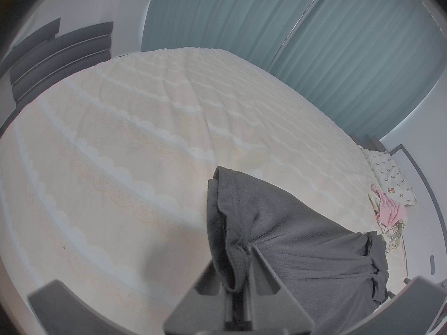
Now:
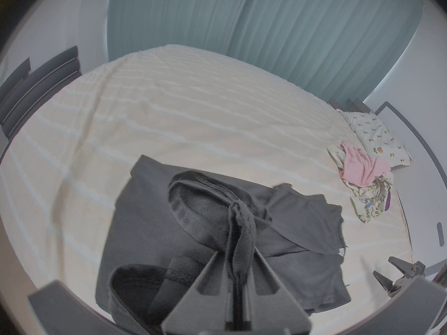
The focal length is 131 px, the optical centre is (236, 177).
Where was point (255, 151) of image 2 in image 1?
[348, 201]
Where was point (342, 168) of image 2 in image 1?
[378, 212]
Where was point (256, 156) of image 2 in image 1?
[349, 206]
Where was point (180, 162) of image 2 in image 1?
[326, 214]
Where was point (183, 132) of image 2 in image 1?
[315, 181]
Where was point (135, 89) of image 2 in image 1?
[241, 102]
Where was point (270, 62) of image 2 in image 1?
[308, 89]
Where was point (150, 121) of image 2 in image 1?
[288, 161]
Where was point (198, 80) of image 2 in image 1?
[285, 109]
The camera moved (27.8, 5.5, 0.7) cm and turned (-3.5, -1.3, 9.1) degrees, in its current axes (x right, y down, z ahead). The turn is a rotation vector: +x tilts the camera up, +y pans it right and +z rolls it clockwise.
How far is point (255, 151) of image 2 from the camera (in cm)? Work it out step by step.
In image 1: (348, 201)
Lens distortion: too large to triangulate
Depth by eye ~ 27.7 cm
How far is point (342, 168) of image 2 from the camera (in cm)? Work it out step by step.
In image 1: (378, 212)
Lens distortion: too large to triangulate
Depth by eye ~ 36.3 cm
